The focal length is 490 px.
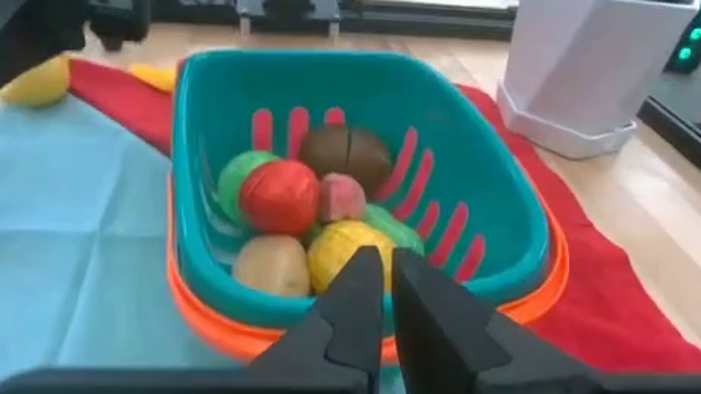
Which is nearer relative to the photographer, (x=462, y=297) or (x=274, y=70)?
(x=462, y=297)

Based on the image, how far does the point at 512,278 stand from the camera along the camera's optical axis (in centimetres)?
19.5

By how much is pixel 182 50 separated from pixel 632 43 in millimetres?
426

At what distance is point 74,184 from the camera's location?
13.08 inches

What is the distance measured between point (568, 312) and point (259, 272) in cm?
19.1

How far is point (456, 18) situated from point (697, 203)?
377mm

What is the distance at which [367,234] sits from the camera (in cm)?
27.1

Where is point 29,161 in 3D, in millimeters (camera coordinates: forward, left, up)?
(345, 231, 25)

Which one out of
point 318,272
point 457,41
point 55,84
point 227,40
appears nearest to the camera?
point 318,272

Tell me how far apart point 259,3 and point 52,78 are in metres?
0.272

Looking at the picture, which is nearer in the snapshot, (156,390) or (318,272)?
(156,390)

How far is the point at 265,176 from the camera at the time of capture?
0.271 m

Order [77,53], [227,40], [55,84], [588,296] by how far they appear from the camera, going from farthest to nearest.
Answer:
[227,40]
[77,53]
[55,84]
[588,296]

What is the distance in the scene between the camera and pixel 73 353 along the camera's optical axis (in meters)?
0.238

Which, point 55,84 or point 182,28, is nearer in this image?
point 55,84

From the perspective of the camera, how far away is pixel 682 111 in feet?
9.325

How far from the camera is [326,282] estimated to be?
26.2cm

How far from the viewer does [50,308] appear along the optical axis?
0.840ft

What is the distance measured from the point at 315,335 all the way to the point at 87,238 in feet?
0.910

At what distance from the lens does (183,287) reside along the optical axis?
171 mm

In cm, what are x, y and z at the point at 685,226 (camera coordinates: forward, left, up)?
(39.6, -26.7, -2.4)

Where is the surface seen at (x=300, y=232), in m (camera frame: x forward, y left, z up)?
(0.274, 0.028, -0.020)

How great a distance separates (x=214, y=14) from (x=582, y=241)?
18.57 inches
